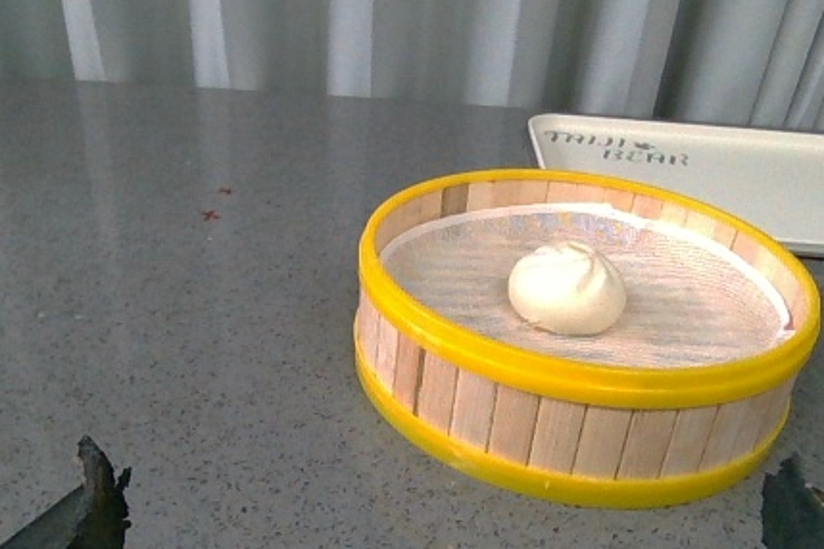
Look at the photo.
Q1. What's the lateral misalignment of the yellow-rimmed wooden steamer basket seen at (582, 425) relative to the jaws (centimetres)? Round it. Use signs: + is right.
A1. +7

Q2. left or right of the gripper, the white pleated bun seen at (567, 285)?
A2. right

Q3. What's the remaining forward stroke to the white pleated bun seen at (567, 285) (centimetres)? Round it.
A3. 25

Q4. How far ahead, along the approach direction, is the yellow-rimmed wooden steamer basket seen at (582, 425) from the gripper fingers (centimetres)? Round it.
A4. 16

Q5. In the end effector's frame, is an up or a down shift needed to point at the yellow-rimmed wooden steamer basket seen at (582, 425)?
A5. down

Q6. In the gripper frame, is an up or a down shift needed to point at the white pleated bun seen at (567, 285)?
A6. down

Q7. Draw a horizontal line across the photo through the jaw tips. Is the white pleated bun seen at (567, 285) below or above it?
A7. above

